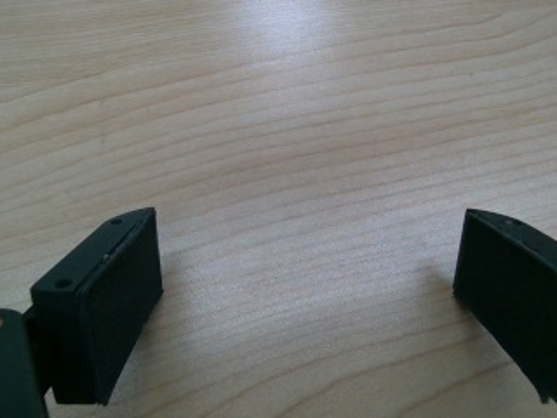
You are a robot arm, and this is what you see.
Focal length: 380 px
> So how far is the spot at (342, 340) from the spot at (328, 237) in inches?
1.1 inches.
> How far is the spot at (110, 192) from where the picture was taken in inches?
4.6 inches.
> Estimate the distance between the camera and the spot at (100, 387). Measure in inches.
2.6 inches.
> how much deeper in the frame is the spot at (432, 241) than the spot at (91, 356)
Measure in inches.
1.8 inches.
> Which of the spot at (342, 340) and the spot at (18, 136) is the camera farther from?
The spot at (18, 136).
